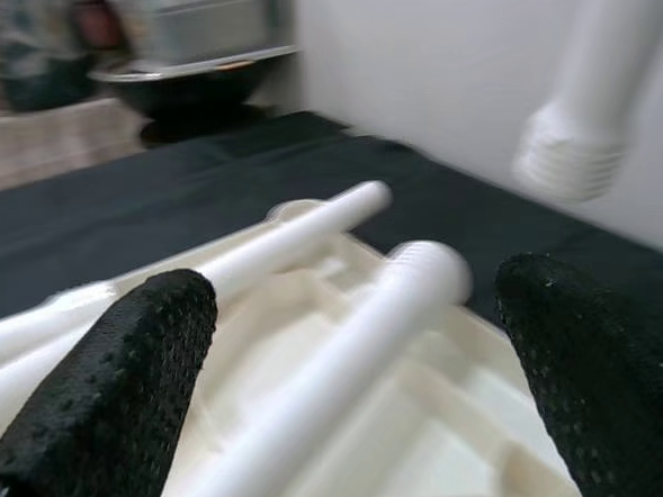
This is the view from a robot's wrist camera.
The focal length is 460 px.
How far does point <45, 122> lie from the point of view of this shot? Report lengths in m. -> Its depth is about 0.909 metres.
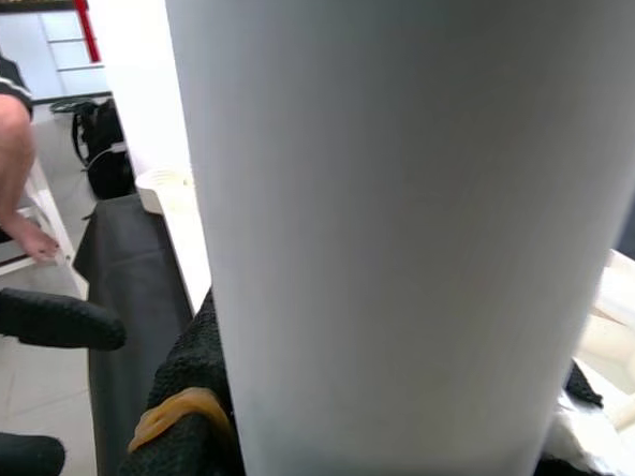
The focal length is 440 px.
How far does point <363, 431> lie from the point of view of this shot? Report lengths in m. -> Its depth is about 0.060 metres.
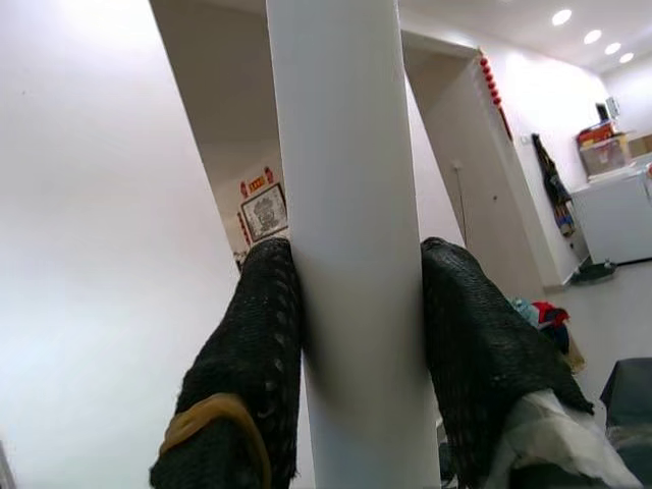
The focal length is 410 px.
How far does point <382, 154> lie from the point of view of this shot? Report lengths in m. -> Its depth is about 0.078 metres.
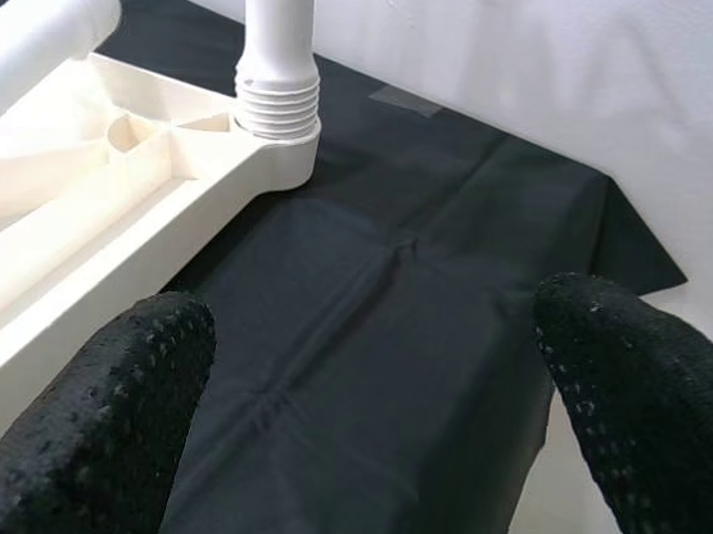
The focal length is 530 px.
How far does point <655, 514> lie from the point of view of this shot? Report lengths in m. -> Its depth is about 0.068 metres.
